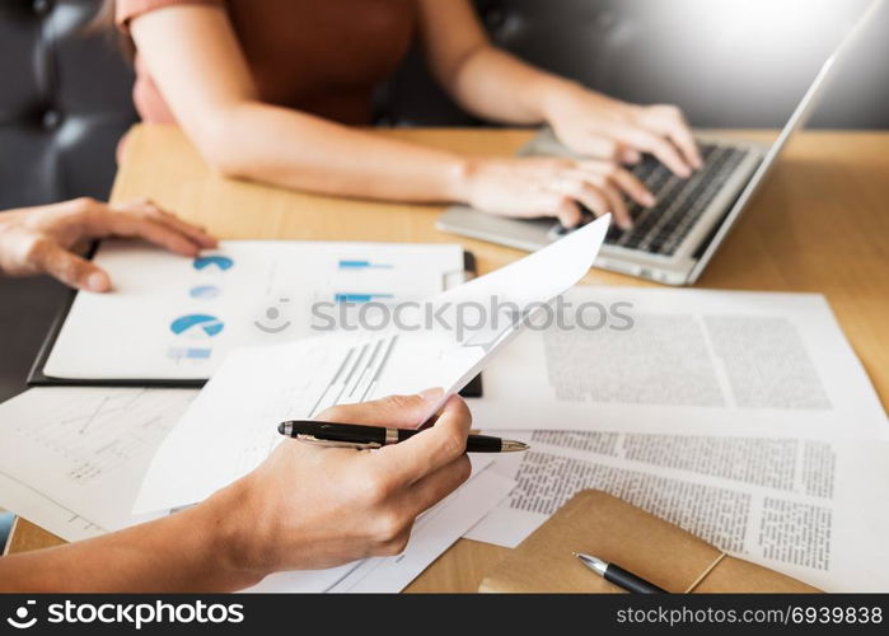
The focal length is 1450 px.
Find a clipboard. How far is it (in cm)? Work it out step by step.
Position in the image: (191, 383)
Edges: (34, 360), (473, 276)
Span in the image = sqrt((473 - 34)**2 + (360 - 276)**2) = 447 px
True span ~ 26.9 cm
Distance from the camera = focal length * true span / span in the image = 1450 * 26.9 / 447 = 87.3 cm
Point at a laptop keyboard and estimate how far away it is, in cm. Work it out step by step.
Position in the image: (674, 201)
Edges: (620, 246), (737, 148)
Span in the image = sqrt((737 - 620)**2 + (246 - 148)**2) = 153 px
True span ~ 11.4 cm
Distance from the camera = focal length * true span / span in the image = 1450 * 11.4 / 153 = 108.0 cm
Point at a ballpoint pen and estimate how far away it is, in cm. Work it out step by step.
Position in the image: (379, 435)
Edges: (277, 430), (527, 445)
Span in the image = sqrt((527 - 277)**2 + (445 - 430)**2) = 250 px
True span ~ 12.6 cm
Distance from the camera = focal length * true span / span in the image = 1450 * 12.6 / 250 = 73.1 cm
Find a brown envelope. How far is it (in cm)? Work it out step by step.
Position in the image: (626, 551)
Edges: (504, 559), (817, 589)
Span in the image = sqrt((817 - 504)**2 + (589 - 559)**2) = 314 px
True span ~ 16.0 cm
Distance from the camera = focal length * true span / span in the image = 1450 * 16.0 / 314 = 73.9 cm
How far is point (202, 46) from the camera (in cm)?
111.2
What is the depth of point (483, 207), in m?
1.066
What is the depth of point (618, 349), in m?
0.923
